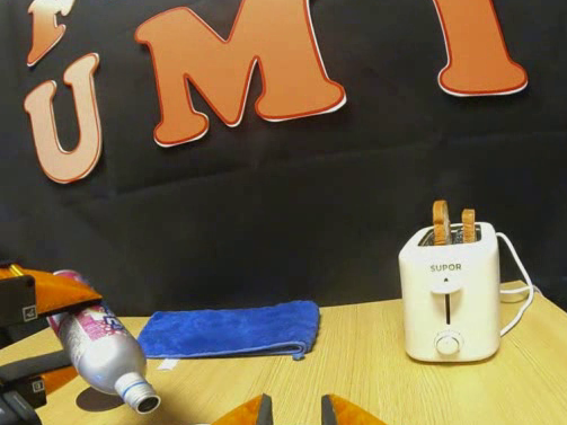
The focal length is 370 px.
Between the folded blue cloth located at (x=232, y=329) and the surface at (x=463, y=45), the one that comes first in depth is the surface at (x=463, y=45).
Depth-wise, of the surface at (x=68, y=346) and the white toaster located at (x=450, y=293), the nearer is the surface at (x=68, y=346).
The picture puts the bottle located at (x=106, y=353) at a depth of 23.7 centimetres.
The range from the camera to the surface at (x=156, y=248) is 74.1 centimetres.
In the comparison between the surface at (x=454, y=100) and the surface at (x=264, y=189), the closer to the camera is the surface at (x=454, y=100).
